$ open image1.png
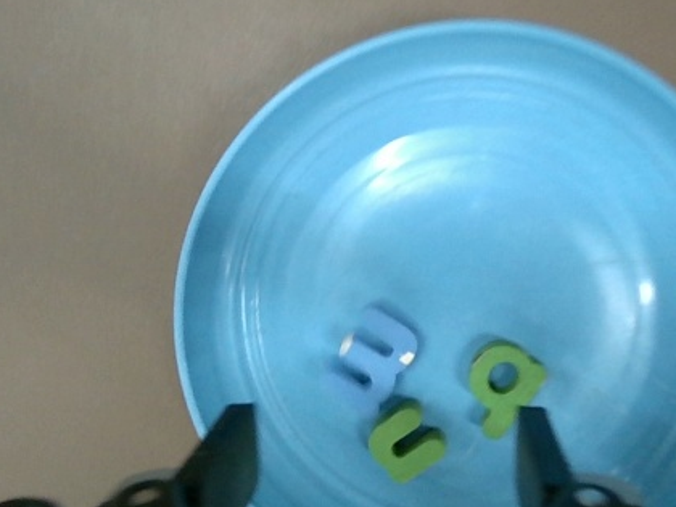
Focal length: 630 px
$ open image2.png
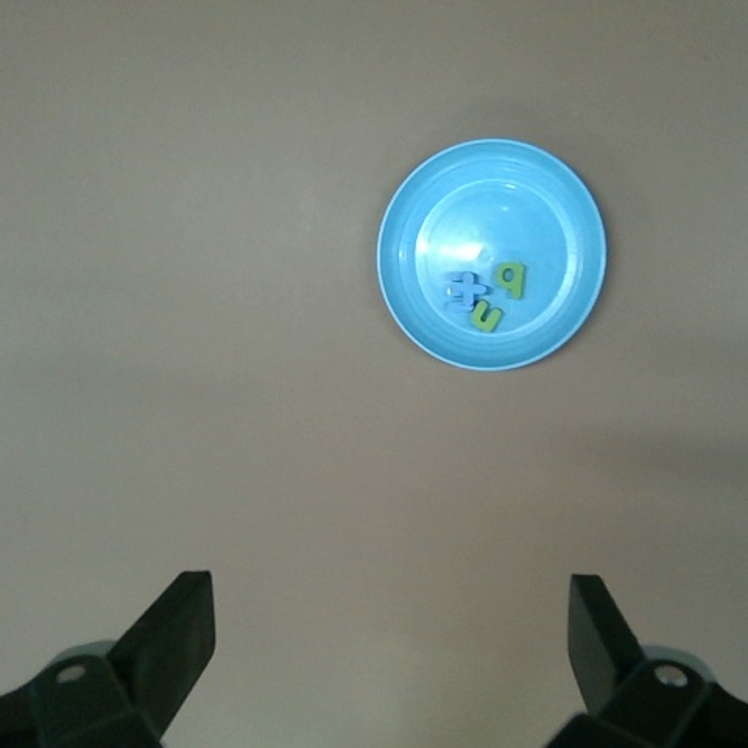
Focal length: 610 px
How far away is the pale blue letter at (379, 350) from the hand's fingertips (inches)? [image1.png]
2.5
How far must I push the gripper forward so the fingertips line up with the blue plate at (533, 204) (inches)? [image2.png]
15.0
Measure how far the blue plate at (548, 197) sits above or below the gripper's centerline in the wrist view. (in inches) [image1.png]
2.6 up
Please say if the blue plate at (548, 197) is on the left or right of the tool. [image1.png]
right
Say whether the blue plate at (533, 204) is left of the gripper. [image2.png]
no
